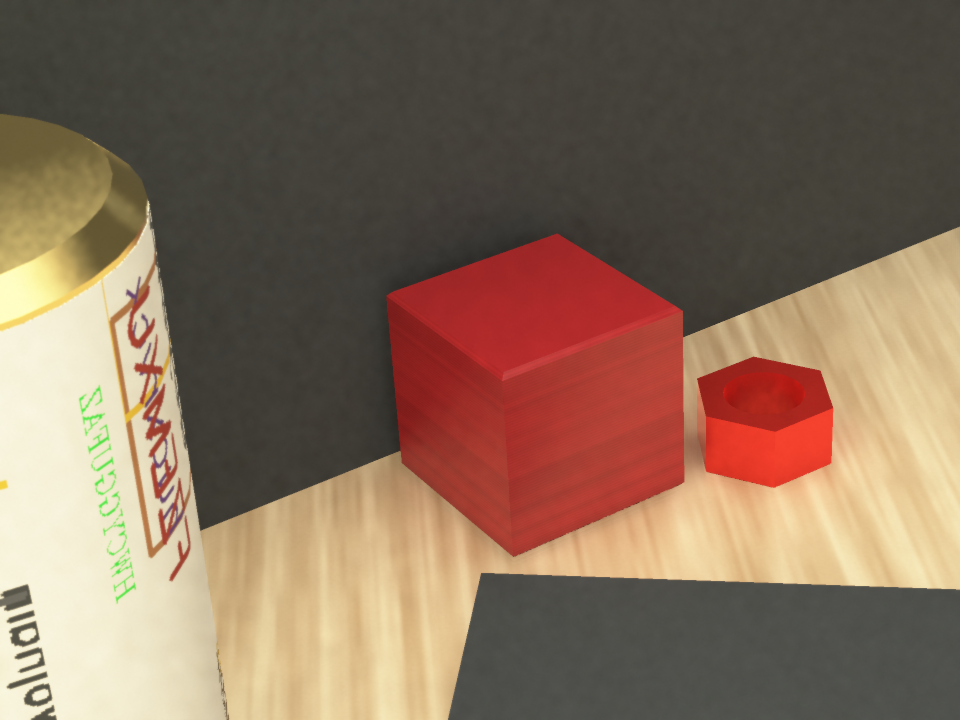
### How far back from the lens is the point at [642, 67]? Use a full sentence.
The photo places the point at [642, 67] at a depth of 0.426 m.

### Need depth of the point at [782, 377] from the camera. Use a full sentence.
The scene depth at the point at [782, 377] is 0.423 m.

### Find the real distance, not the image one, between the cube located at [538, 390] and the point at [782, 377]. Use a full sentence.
The distance separating the cube located at [538, 390] and the point at [782, 377] is roughly 0.067 m.

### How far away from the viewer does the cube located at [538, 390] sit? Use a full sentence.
The cube located at [538, 390] sits 0.381 m from the camera.

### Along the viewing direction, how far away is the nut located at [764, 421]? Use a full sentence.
The nut located at [764, 421] has a depth from the camera of 0.408 m.

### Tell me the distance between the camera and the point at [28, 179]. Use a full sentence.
Relative to the camera, the point at [28, 179] sits at a depth of 0.268 m.

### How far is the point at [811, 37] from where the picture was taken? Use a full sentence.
The distance between the lens and the point at [811, 37] is 0.450 m.

